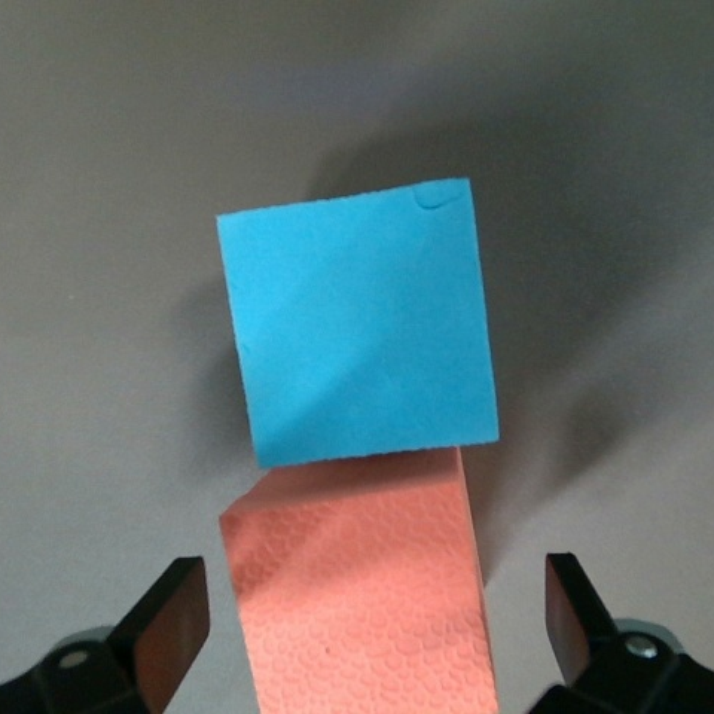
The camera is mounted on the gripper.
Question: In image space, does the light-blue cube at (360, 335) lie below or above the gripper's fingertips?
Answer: Above.

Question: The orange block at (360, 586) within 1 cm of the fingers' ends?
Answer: Nope.

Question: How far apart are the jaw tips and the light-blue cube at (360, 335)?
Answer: Approximately 73 mm.

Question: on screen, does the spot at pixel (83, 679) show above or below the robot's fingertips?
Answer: Below.

